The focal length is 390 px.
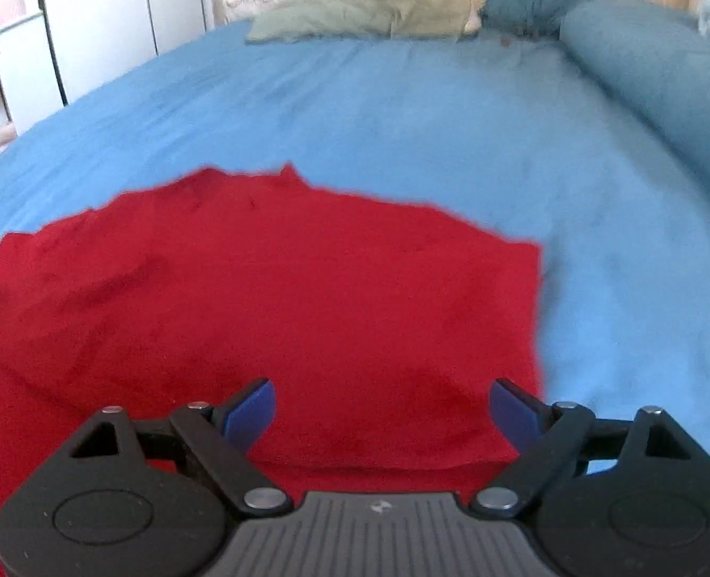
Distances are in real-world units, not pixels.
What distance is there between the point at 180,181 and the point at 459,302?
245 millimetres

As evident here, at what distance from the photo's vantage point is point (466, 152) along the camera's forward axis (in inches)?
11.97

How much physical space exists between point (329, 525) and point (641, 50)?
636 mm

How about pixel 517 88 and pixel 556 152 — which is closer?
pixel 556 152

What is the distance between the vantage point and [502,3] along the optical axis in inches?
35.91

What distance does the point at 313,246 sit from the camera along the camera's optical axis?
0.710ft

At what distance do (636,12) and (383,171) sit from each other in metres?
0.60

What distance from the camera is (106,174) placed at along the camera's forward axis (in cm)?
34.2

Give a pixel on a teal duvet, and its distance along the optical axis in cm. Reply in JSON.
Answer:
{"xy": [693, 96], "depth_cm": 27.2}

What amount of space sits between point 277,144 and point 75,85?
107.3cm

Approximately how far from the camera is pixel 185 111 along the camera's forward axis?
48.4cm

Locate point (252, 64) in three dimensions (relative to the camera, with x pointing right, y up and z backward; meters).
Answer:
(-0.219, 0.466, -0.714)

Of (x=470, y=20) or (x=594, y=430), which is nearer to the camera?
(x=594, y=430)

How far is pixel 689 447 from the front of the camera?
57 millimetres

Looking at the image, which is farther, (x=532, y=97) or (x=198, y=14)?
(x=198, y=14)

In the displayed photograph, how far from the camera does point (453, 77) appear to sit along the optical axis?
0.52m

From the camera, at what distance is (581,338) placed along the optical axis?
15.2cm

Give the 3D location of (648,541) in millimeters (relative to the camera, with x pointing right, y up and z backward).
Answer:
(43, -37, -37)
